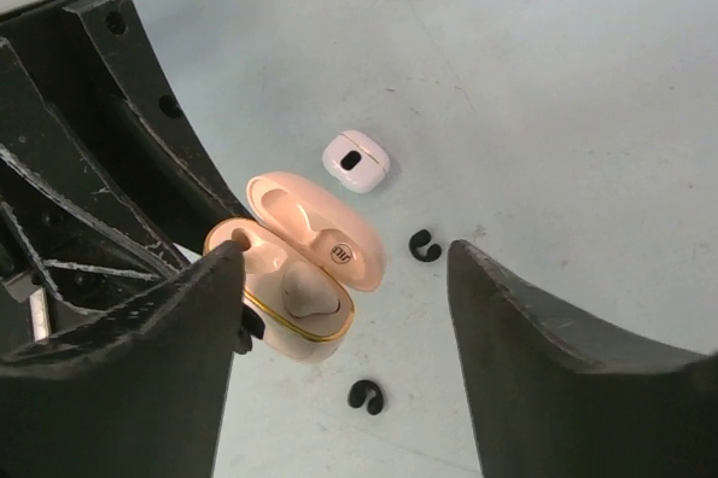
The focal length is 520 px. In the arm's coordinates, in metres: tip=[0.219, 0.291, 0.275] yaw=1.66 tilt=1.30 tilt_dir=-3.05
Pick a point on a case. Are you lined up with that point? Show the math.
Case: at (295, 309)
Where the gripper would land if it went straight down: (344, 261)
Error right in the picture ~ -0.015 m
Error up in the picture ~ -0.014 m
Picture right, in the arm's axes = (cos(yaw), sin(yaw)) = (cos(1.66), sin(1.66)) = (-0.089, 0.996)
Picture up, in the arm's axes = (-sin(yaw), cos(yaw)) = (-0.996, -0.089)
Move = error right * picture right + error up * picture up = -0.015 * (-0.089, 0.996) + (-0.014) * (-0.996, -0.089) = (0.015, -0.014) m
New position = tip + move = (0.219, 0.291) + (0.015, -0.014) = (0.234, 0.277) m
Length of the move = sqrt(0.015**2 + (-0.014)**2) = 0.021 m
Lined up (within 0.02 m)? 0.021 >= 0.02, so no
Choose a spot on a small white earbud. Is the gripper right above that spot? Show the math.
Small white earbud: at (356, 161)
Where the gripper would land if it went straight down: (344, 261)
Error right in the picture ~ 0.004 m
Error up in the picture ~ 0.151 m
Picture right, in the arm's axes = (cos(yaw), sin(yaw)) = (cos(1.66), sin(1.66)) = (-0.089, 0.996)
Picture up, in the arm's axes = (-sin(yaw), cos(yaw)) = (-0.996, -0.089)
Move = error right * picture right + error up * picture up = 0.004 * (-0.089, 0.996) + 0.151 * (-0.996, -0.089) = (-0.151, -0.009) m
New position = tip + move = (0.219, 0.291) + (-0.151, -0.009) = (0.068, 0.282) m
Length of the move = sqrt((-0.151)**2 + (-0.009)**2) = 0.151 m
Lined up (within 0.02 m)? 0.151 >= 0.02, so no
